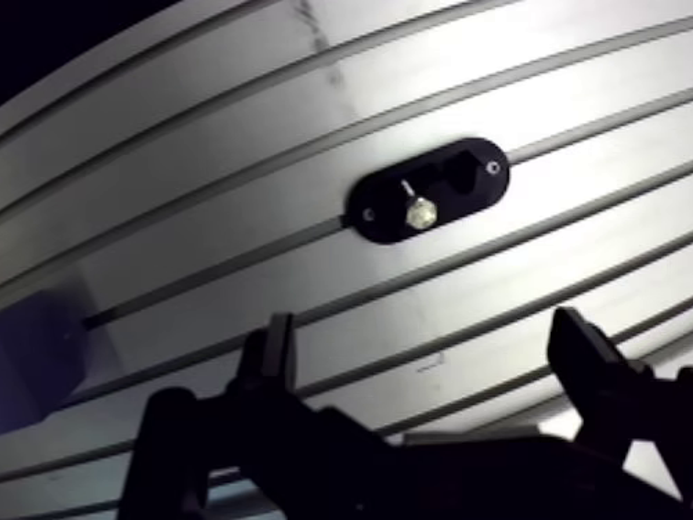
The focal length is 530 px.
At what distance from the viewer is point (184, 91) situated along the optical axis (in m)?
0.31

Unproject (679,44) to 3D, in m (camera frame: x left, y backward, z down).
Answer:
(-0.241, -0.304, -0.155)

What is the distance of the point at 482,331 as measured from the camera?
13.82 inches

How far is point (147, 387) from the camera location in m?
0.36

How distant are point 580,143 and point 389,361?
196 millimetres

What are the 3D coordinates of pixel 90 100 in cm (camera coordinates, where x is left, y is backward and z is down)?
(17.0, -31.4, -10.7)

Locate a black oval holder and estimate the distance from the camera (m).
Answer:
(378, 219), 0.320 m

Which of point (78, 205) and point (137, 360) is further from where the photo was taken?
point (137, 360)

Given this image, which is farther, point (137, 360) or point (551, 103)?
point (137, 360)

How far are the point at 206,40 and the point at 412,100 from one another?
135mm

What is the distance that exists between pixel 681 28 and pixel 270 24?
29.5 cm

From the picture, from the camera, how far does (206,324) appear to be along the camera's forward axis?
1.141ft

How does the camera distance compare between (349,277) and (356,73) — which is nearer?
(356,73)

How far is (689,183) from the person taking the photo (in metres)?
0.33

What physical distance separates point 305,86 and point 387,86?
0.05 meters

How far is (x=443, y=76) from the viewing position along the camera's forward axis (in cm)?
31.2

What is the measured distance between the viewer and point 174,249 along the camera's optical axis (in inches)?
13.24

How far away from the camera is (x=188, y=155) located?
32.3 centimetres
